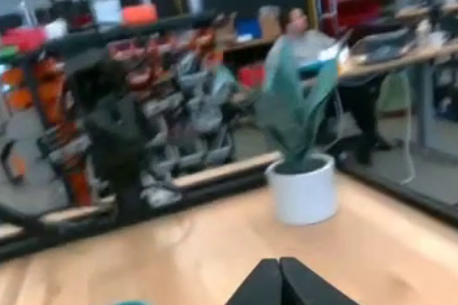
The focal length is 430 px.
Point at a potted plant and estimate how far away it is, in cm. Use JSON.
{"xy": [290, 104], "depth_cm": 53.9}
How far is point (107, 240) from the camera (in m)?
0.68
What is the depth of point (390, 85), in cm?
382.8
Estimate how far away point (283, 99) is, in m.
0.54
